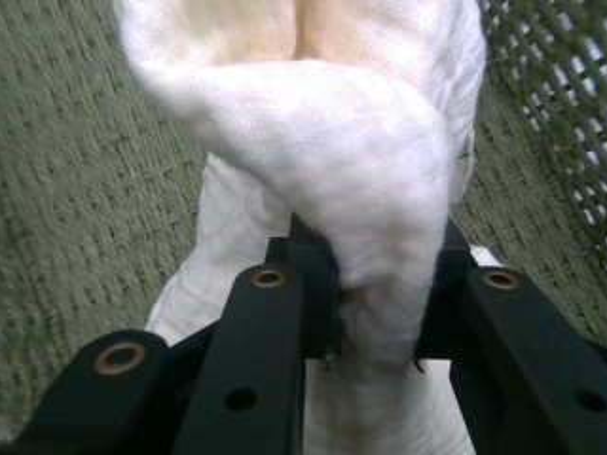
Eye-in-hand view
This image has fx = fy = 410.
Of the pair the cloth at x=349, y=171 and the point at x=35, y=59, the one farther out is the point at x=35, y=59.
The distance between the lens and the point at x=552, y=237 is 19.4cm.
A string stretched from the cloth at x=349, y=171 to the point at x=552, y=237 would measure 16.9cm.
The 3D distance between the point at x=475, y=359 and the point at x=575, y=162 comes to 14.9cm.
